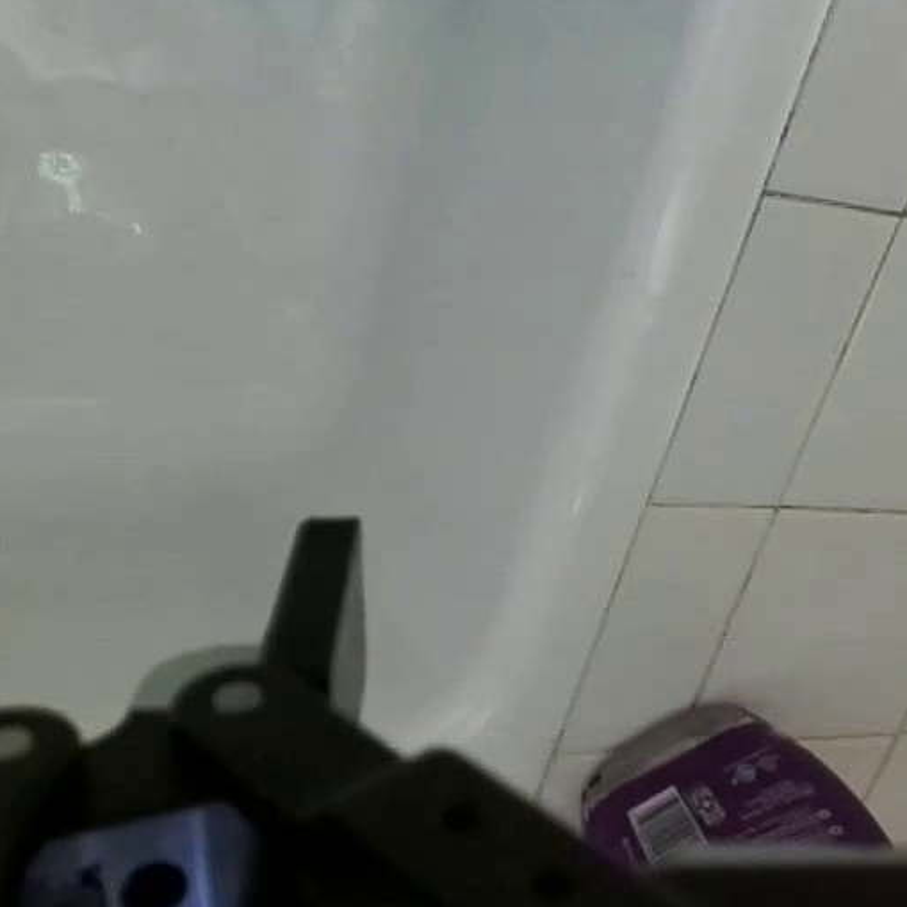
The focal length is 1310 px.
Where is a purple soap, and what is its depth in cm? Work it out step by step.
Position in the image: (708, 783)
Edge pixels: (585, 794), (830, 773)
Span in pixels = sqrt((830 - 585)^2 + (794 - 773)^2) = 246 px
True span: about 9.0 cm
Distance = focal length * true span / span in pixels = 1310 * 9.0 / 246 = 47.9 cm
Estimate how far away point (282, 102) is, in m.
0.52
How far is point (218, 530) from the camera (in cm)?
56.8
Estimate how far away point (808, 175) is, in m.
0.40
